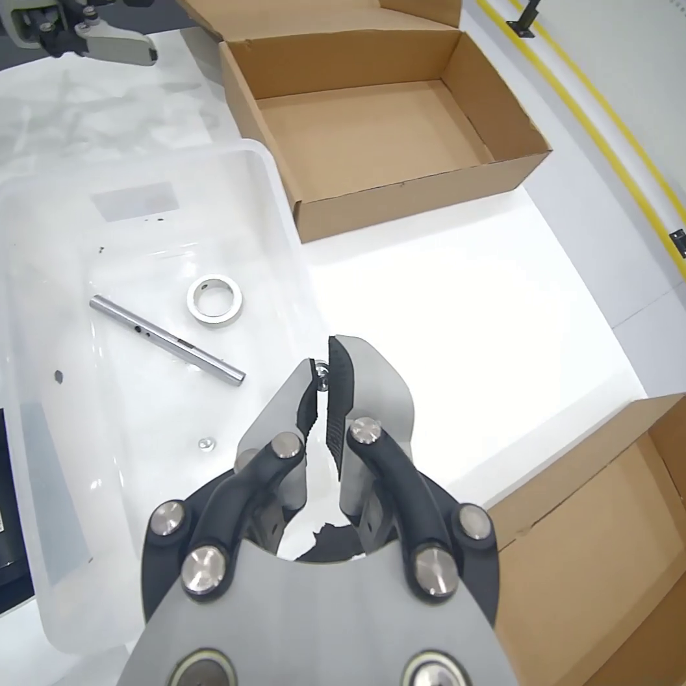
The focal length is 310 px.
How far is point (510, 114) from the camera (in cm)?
38.3
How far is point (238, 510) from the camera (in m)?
0.068
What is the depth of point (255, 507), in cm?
7.3
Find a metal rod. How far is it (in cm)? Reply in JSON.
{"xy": [181, 349], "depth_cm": 28.5}
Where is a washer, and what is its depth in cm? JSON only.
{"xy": [213, 279], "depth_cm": 30.0}
